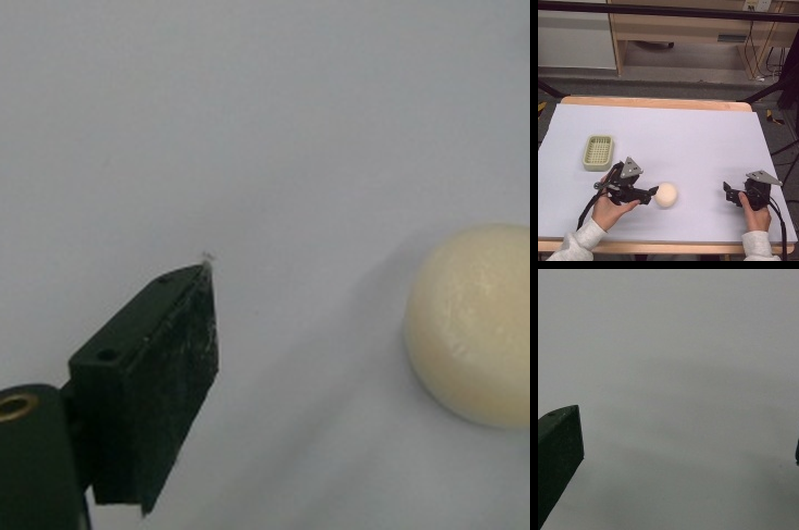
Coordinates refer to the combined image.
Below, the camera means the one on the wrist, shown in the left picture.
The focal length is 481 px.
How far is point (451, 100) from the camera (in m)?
0.26
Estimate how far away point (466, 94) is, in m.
0.26
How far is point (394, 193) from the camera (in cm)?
21.7
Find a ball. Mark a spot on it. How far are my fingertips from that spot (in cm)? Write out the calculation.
Where the fingertips would meet: at (379, 296), depth ~ 11.4 cm
Ball: at (491, 325), depth ~ 14.3 cm
Forward = object depth - fingertip depth = 14.3 - 11.4 = 2.9 cm
Right of the fingertips ~ 3.6 cm
Down from the fingertips ~ 1.1 cm
Straight-line distance = sqrt(forward**2 + right**2 + down**2) = sqrt(2.9**2 + 3.6**2 + 1.1**2) = 4.8 cm
